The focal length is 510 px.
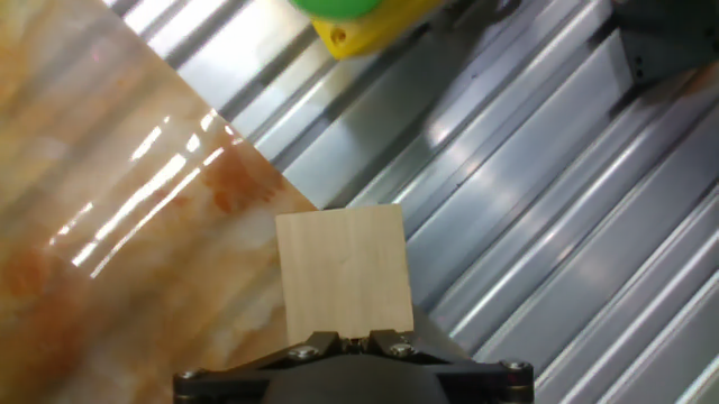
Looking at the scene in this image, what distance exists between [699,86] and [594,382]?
0.20 meters

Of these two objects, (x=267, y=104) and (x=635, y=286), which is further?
(x=635, y=286)

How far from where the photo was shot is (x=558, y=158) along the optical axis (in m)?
0.31

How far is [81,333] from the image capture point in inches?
10.89

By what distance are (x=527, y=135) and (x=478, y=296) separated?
0.335 ft

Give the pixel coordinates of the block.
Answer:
(344, 269)

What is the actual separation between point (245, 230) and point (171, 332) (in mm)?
69

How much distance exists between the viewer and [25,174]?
27.3 cm

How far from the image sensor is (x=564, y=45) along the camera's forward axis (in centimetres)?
31.0

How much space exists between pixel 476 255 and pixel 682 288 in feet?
0.44

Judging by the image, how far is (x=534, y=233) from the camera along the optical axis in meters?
0.31

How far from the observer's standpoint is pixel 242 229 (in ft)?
0.94

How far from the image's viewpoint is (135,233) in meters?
0.28

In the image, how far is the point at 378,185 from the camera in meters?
0.30

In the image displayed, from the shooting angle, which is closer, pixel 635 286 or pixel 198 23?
pixel 198 23

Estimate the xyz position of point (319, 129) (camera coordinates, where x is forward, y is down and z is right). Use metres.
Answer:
(0.293, -0.039, -0.025)

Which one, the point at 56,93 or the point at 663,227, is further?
the point at 663,227

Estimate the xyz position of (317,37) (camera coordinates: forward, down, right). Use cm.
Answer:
(29.3, -9.2, -2.6)
